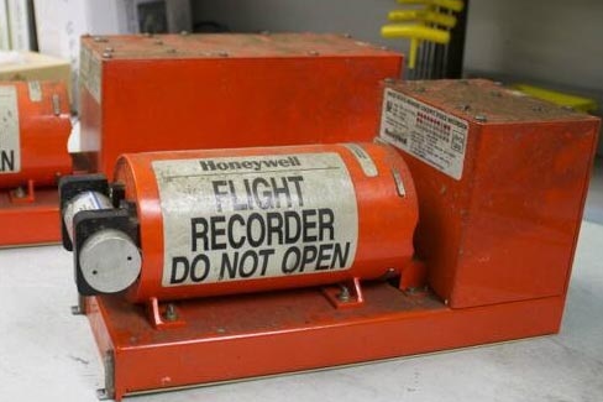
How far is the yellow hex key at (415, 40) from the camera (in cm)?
114.8
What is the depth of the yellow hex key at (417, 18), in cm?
114.8
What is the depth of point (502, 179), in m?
0.686
